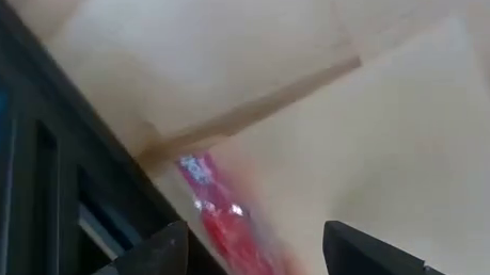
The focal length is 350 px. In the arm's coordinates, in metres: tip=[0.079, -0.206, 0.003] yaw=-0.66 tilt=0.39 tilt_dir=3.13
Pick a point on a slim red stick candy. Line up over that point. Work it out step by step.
Slim red stick candy: pixel (243, 244)
Spot straight below the gripper: (274, 202)
Offset right in the image: about -0.012 m
Offset up in the image: about -0.024 m
Image right, in the arm's axes = (cos(yaw), sin(yaw)) = (cos(-0.66), sin(-0.66)) = (0.790, -0.613)
Image up, in the arm's axes = (-sin(yaw), cos(yaw)) = (0.613, 0.790)
Move = offset right * image right + offset up * image up = -0.012 * (0.790, -0.613) + (-0.024) * (0.613, 0.790) = (-0.024, -0.012) m
New position = tip + move = (0.079, -0.206) + (-0.024, -0.012) = (0.055, -0.218) m
Length of the move = sqrt((-0.024)^2 + (-0.012)^2) = 0.027 m
Lined up before the move (within 0.02 m)? 0.027 >= 0.02, so no
